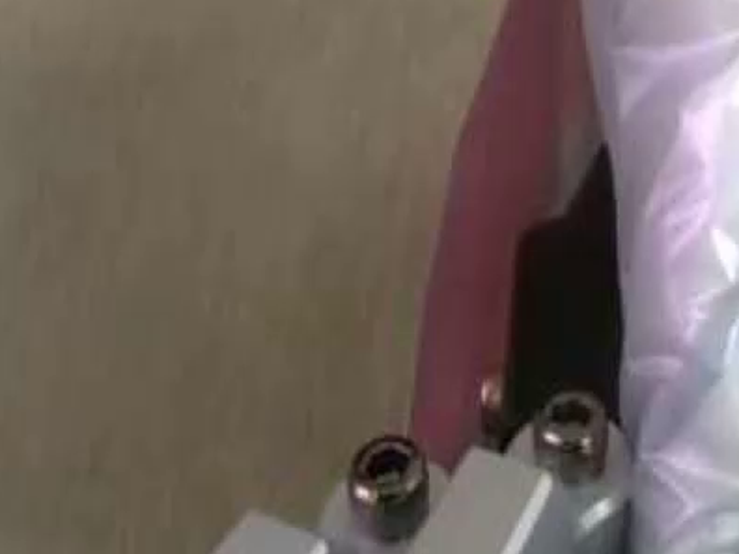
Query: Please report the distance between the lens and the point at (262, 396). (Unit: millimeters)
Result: 381 millimeters from the camera.
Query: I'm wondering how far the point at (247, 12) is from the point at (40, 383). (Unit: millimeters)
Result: roughly 144 millimeters
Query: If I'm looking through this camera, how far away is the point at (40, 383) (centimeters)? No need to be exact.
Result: Roughly 36 centimeters.
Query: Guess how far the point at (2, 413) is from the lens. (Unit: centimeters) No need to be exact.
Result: Depth: 36 centimeters.
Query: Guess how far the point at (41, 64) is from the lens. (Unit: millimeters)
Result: Maybe 394 millimeters.
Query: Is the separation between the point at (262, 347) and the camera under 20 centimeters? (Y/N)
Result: N.
